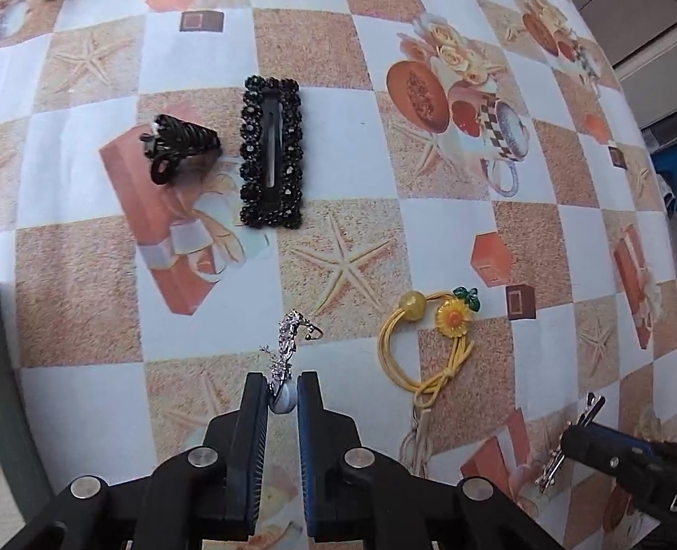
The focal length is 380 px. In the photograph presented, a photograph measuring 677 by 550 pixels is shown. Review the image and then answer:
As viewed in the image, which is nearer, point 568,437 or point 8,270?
point 8,270

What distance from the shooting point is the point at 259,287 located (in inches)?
6.50

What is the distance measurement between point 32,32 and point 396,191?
9.80 inches

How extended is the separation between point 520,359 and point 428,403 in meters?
0.069

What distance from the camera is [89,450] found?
0.129 m

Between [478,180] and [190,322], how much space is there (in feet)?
0.579

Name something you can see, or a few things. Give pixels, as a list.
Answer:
- silver brooch (287, 358)

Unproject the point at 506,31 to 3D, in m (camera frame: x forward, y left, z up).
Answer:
(0.257, -0.154, 0.208)

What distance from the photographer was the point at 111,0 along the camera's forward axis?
0.162 metres

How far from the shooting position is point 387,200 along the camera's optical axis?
0.191m

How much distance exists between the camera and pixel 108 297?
0.144 m

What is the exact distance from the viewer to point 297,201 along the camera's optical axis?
0.172 meters

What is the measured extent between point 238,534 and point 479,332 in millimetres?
169

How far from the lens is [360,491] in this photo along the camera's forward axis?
0.221 feet

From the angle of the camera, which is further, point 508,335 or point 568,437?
point 508,335

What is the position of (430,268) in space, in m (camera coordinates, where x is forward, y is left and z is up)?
(0.192, -0.048, 0.003)

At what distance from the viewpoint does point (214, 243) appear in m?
0.162

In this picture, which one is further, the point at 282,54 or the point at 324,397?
the point at 282,54
